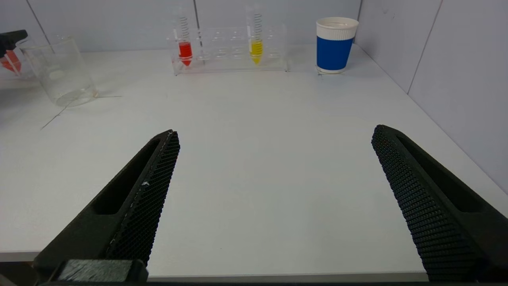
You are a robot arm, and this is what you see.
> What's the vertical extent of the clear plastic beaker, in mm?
In this pose, the height of the clear plastic beaker is 97 mm.
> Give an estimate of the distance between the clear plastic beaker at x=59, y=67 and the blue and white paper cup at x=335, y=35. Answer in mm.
The clear plastic beaker at x=59, y=67 and the blue and white paper cup at x=335, y=35 are 468 mm apart.
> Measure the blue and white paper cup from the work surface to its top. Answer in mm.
In this pose, the height of the blue and white paper cup is 91 mm.
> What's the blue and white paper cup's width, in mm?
The real-world width of the blue and white paper cup is close to 64 mm.
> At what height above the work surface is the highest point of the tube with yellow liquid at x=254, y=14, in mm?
Measured up from the work surface, the highest point of the tube with yellow liquid at x=254, y=14 is at 113 mm.
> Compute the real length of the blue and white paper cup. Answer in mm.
The length of the blue and white paper cup is about 110 mm.
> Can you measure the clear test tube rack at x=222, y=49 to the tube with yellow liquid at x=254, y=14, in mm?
The actual distance between the clear test tube rack at x=222, y=49 and the tube with yellow liquid at x=254, y=14 is close to 176 mm.
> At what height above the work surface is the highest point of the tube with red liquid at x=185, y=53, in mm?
Measured up from the work surface, the highest point of the tube with red liquid at x=185, y=53 is at 105 mm.
